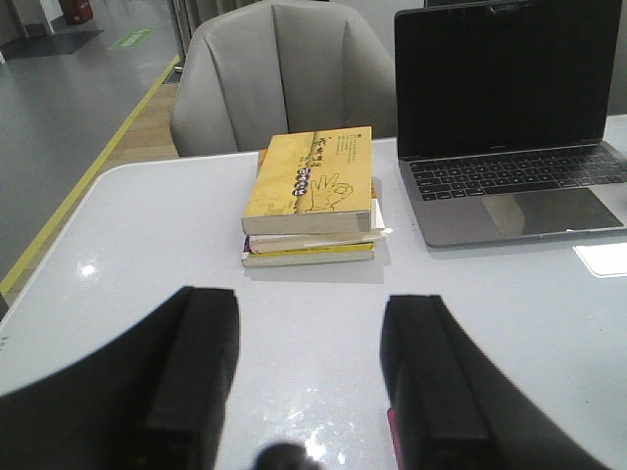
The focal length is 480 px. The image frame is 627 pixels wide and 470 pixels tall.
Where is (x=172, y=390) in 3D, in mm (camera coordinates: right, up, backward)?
(-23, -29, -79)

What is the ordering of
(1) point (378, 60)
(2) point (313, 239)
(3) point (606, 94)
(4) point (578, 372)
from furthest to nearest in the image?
(1) point (378, 60), (3) point (606, 94), (2) point (313, 239), (4) point (578, 372)

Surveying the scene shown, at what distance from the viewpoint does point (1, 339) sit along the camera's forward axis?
19.84 inches

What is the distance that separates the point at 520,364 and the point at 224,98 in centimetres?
78.6

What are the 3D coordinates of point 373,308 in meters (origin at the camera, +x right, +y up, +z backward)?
(0.060, -0.097, -0.489)

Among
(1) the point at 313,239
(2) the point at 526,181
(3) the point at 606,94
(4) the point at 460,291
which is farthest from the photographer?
(3) the point at 606,94

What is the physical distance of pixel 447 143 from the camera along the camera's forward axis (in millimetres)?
709

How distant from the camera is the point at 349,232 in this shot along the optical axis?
0.537 meters

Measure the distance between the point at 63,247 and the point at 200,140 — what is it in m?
0.384

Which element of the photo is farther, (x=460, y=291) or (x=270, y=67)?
(x=270, y=67)

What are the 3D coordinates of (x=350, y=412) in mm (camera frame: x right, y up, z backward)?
(30, -164, -397)

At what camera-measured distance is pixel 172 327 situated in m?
0.093

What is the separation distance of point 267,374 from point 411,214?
285 millimetres

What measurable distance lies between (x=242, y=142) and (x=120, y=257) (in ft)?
1.631

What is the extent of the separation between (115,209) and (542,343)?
1.874 feet

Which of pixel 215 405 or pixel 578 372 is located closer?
pixel 215 405

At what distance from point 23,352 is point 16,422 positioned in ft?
1.659

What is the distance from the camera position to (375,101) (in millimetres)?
966

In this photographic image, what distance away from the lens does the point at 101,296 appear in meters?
0.545

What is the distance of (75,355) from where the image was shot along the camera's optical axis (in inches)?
18.75

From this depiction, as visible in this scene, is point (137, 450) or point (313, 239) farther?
point (313, 239)

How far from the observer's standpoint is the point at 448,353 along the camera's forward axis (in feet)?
0.293

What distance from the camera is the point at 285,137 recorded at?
69.7 centimetres
